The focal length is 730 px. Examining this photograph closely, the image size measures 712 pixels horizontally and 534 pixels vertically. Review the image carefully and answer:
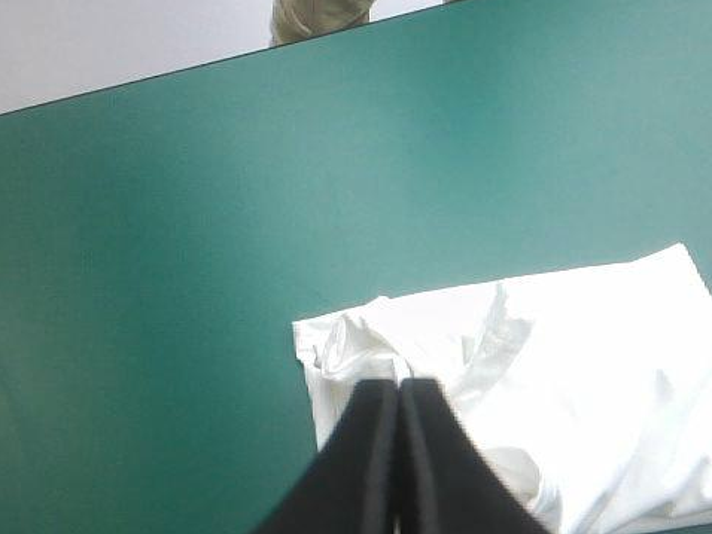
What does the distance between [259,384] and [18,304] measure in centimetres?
17.7

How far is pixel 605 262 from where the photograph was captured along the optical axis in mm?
507

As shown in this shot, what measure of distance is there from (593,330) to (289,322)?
0.20m

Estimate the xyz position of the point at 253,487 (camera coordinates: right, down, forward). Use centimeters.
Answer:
(-6.1, 13.2, 45.3)

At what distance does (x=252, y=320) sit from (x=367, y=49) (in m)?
0.25

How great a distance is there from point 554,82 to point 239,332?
0.32 metres

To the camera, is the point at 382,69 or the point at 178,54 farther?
the point at 178,54

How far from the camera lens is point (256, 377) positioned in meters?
0.48

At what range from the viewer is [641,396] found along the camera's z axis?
459 mm

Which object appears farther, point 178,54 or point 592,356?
point 178,54

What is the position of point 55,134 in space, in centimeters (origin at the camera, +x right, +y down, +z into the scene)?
(-23.0, -10.3, 58.0)

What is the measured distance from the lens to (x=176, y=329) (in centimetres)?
50.2

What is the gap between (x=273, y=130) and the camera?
1.882 feet

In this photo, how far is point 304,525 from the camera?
3.03 inches

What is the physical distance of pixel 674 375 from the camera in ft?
1.52

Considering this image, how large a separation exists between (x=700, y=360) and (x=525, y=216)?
0.15m

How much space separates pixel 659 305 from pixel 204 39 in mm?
1469

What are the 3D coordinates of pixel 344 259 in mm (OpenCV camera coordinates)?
(-8, -5, 520)

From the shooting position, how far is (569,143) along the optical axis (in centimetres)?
55.5

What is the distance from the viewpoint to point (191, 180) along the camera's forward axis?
556 mm

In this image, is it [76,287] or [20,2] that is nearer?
[76,287]
